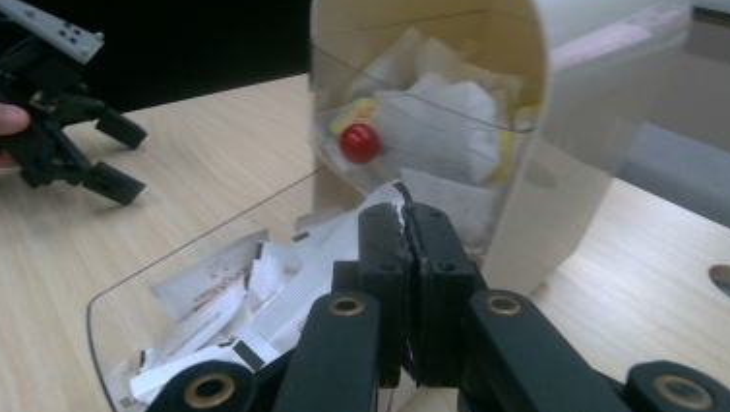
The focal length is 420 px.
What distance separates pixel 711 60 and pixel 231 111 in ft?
4.612

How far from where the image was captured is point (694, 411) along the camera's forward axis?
0.167 ft

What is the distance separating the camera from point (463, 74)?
0.215 metres

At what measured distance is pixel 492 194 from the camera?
6.29 inches

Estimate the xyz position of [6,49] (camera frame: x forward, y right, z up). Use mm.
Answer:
(293, -254, 111)

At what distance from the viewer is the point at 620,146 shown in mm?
237

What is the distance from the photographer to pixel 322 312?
69 mm

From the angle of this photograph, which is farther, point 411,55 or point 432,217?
point 411,55

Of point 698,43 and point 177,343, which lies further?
point 698,43

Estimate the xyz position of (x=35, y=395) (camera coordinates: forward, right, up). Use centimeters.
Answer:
(21.6, -17.3, -10.0)

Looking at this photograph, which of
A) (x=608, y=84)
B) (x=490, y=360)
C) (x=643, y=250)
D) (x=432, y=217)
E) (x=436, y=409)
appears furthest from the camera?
(x=643, y=250)

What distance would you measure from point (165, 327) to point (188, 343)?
0.058m

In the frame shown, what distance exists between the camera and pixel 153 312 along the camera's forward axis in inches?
10.17

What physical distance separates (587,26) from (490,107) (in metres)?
0.041

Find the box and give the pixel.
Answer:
(531,84)

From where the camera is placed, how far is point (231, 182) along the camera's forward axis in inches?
14.96

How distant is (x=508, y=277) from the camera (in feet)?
0.710

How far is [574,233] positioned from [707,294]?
146mm
